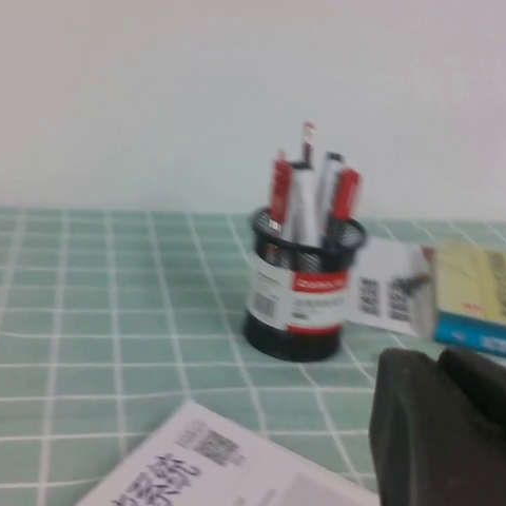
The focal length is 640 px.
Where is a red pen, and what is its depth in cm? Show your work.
Location: (346, 192)
Endpoints: (333, 248), (351, 169)
Apparent span = √((351 - 333)² + (248 - 169)²) = 81 px
Physical span ≈ 6.4 cm
Distance = focal length · physical span / apparent span = 640 · 6.4 / 81 = 50.6 cm
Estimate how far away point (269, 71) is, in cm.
71.2
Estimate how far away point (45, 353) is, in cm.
49.7
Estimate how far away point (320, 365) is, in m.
0.51
